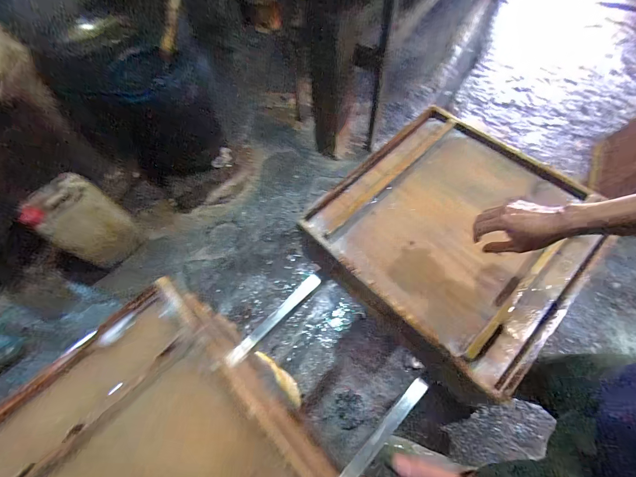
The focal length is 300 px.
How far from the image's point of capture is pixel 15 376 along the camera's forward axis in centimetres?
128.3

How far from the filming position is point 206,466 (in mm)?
418

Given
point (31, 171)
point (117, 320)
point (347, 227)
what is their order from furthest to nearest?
point (31, 171) → point (347, 227) → point (117, 320)

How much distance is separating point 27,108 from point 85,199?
1.330ft

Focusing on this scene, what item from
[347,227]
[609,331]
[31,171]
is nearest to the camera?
[347,227]

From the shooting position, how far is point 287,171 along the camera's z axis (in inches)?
68.06

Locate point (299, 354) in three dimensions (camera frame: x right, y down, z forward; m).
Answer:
(-0.079, 0.494, 1.287)

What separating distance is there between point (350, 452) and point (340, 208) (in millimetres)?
914

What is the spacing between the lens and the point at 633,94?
1738 mm

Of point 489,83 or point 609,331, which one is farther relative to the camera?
point 489,83

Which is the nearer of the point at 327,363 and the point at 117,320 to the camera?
the point at 117,320

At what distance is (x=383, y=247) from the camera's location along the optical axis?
2.282ft

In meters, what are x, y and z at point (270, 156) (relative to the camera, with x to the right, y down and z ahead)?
(-0.282, -0.487, 1.788)

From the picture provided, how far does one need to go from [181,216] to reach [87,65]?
2.455ft

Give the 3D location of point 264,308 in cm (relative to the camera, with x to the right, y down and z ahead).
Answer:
(-25.0, 33.1, 141.9)

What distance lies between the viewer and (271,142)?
1850 millimetres

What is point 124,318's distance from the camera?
0.481 metres

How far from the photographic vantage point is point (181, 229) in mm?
1588

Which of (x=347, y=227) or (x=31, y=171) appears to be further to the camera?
(x=31, y=171)

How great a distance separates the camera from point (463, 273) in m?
0.658

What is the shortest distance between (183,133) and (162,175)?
0.253 meters

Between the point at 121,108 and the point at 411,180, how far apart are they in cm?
144.2

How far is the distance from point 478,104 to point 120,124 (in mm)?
2055
